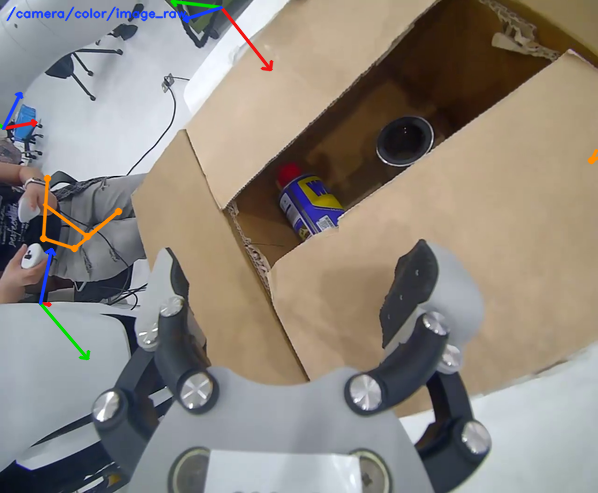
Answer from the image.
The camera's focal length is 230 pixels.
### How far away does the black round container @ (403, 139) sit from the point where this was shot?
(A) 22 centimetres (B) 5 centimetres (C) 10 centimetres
A

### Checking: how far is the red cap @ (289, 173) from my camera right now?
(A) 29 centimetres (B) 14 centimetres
A

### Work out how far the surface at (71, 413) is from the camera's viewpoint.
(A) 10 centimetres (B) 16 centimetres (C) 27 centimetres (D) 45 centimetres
C

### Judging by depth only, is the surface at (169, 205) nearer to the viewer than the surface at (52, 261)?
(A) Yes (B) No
A

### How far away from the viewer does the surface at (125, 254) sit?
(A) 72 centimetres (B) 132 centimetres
A

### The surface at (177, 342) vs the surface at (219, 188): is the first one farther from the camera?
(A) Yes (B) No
B

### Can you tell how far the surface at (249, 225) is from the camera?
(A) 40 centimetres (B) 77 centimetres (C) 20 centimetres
C

